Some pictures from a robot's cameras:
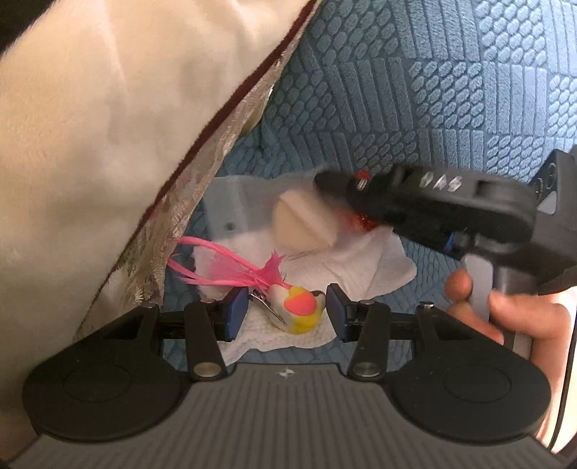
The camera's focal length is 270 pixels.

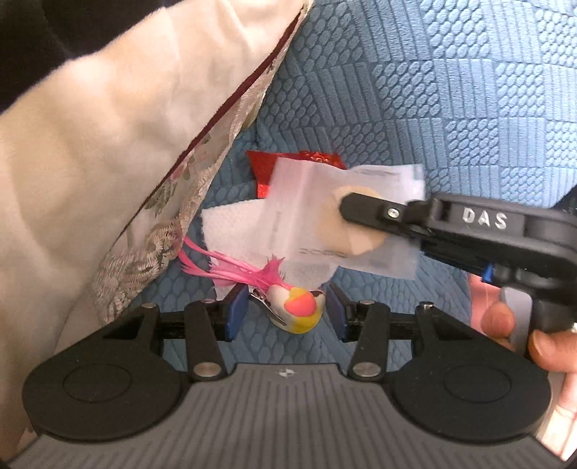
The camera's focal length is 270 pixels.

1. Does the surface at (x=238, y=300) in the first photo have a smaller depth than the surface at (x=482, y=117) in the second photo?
yes
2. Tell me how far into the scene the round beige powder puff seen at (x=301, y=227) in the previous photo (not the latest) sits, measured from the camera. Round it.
20 centimetres
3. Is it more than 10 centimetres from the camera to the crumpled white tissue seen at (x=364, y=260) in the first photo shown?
yes
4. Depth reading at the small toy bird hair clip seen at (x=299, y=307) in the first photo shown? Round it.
14 centimetres
